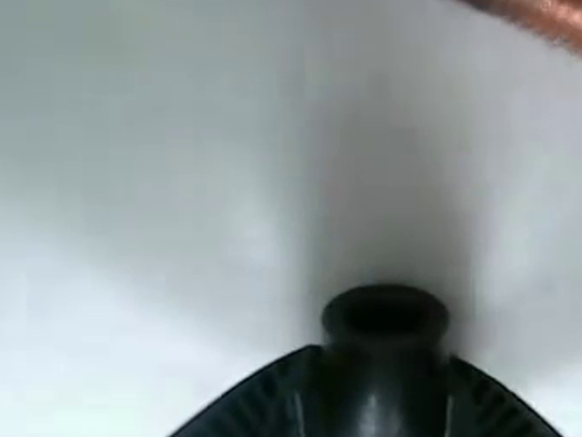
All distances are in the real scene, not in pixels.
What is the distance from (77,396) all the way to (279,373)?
0.046m

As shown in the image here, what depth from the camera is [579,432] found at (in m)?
0.127

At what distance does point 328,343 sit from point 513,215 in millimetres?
34

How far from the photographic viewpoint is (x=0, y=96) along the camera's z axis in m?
0.122

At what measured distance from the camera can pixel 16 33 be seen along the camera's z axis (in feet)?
0.382

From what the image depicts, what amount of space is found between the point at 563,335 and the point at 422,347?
0.025 metres

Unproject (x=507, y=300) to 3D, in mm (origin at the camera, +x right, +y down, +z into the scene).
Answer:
(34, 13, 119)

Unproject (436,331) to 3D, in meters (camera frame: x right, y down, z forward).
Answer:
(0.022, 0.017, 0.116)

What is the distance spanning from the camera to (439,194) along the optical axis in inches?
4.47

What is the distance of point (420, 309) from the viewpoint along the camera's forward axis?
0.122 metres

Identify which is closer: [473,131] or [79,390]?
[473,131]

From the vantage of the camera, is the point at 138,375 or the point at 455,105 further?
the point at 138,375

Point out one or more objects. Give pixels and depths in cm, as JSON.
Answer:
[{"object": "short black sleeve", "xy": [385, 425], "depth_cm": 11.7}]

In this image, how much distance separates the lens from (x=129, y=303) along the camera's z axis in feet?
0.442

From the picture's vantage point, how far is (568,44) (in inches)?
3.77

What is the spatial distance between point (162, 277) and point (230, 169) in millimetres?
24

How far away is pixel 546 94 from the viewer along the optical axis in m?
0.103
